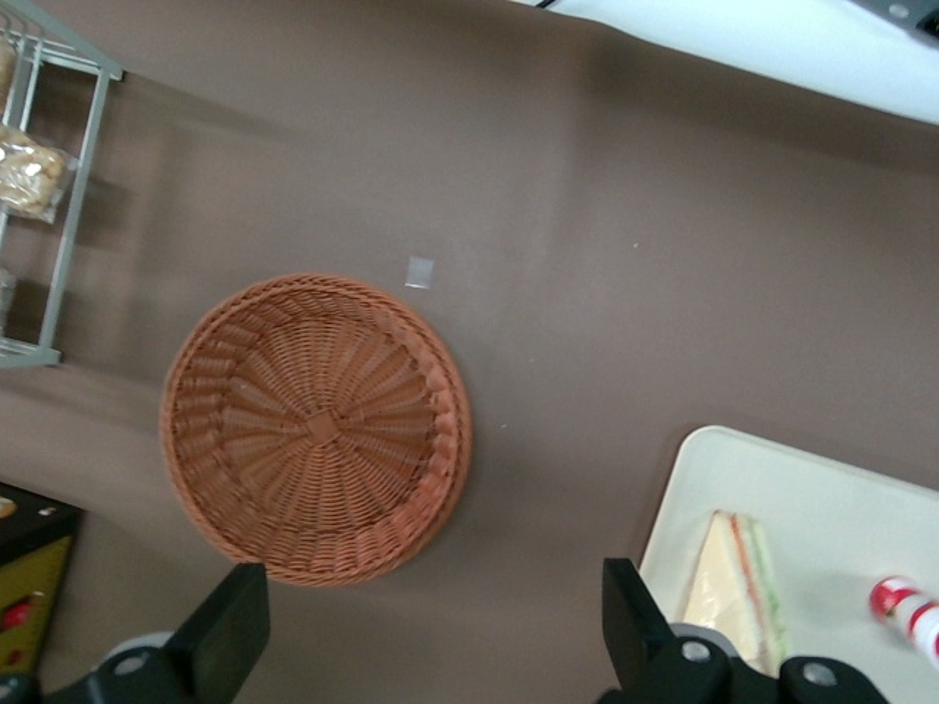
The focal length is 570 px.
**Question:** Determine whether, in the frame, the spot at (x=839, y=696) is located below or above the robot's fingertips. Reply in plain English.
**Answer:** In the frame, the spot at (x=839, y=696) is below the robot's fingertips.

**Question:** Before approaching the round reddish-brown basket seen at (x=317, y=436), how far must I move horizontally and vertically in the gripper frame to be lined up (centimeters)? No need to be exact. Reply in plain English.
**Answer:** The gripper should go 14 centimeters left and 9 centimeters down.

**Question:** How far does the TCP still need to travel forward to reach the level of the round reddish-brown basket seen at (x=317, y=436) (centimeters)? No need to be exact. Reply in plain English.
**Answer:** 40 centimeters from the fingertips.

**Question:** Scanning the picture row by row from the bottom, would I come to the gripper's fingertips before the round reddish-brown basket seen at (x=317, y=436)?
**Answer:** Yes.

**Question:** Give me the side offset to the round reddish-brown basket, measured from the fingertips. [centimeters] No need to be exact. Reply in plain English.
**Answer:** I'd say 14 centimeters left.

